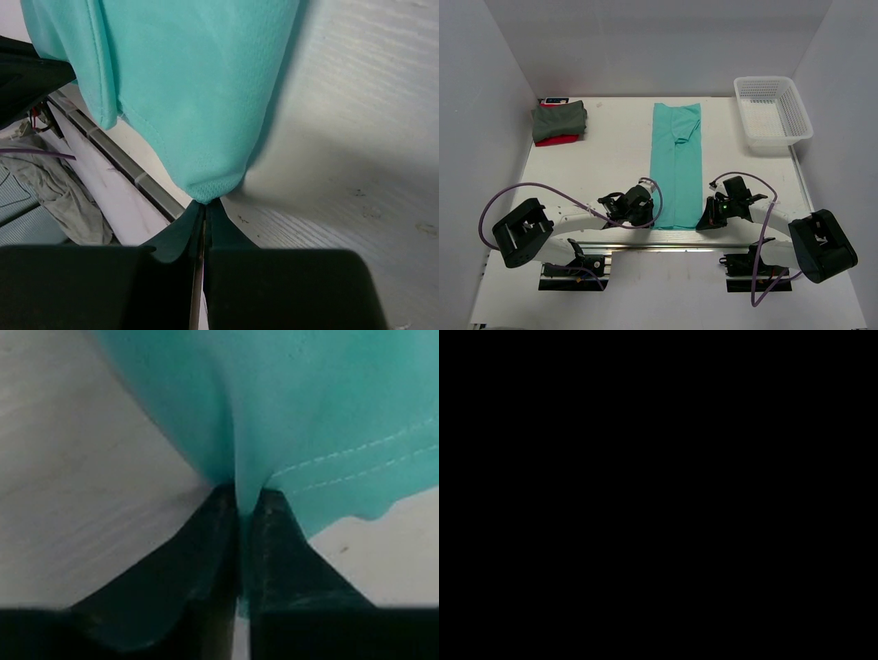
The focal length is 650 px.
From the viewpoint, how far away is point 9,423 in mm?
129

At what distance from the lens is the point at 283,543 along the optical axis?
108mm

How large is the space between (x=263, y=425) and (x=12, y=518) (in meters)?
0.056

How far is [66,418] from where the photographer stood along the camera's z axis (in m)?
0.131

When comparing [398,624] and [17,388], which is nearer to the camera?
[398,624]

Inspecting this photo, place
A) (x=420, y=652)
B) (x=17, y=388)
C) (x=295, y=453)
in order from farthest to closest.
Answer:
(x=295, y=453) > (x=17, y=388) > (x=420, y=652)

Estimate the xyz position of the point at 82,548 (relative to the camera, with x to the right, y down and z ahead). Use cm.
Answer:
(-2.9, 1.1, 14.5)

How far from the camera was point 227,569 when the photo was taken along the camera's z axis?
0.099 metres

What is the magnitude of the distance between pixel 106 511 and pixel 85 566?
0.014 meters

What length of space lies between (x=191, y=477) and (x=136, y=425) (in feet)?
0.058

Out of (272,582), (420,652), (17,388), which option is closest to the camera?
(420,652)

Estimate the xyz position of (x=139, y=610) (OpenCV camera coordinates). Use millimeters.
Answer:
(-10, 14, 82)

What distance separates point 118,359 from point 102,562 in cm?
4.6

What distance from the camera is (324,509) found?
0.159 m

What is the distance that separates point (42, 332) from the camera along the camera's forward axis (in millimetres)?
122

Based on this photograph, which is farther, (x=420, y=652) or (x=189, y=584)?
(x=189, y=584)

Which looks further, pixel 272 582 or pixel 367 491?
pixel 367 491

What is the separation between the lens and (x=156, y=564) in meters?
0.100

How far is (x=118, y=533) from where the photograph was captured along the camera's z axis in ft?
0.480

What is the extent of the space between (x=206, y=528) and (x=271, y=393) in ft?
0.123

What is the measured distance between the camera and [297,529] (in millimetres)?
116

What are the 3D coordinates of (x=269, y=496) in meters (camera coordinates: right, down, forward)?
(0.010, 0.000, 0.136)
